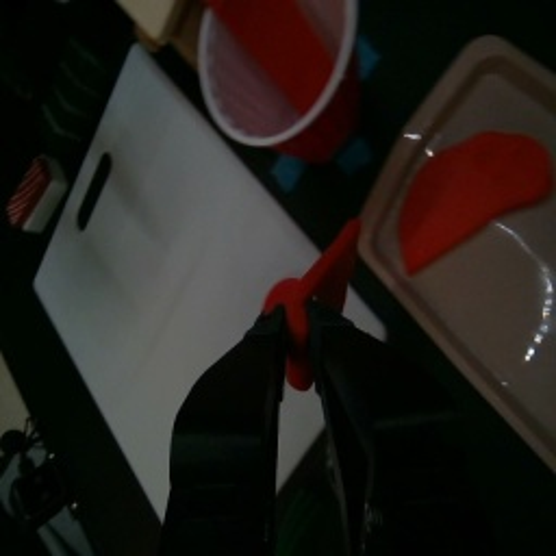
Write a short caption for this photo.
Gripper holding a red object

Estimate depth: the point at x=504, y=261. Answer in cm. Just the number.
23.9

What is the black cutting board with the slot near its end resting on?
The board is white, and it's on a dark surface.

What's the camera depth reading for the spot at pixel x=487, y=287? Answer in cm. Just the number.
24.3

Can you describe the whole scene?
A dark gripper holds a small red object over a white board with a handle slot, in a dimly lit workspace. Near the board are a red cup with a white rim and a brownish tray with a flat red piece in it. A small red and white item lies on the far side of the board.

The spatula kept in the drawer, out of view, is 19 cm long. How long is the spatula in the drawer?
19 cm

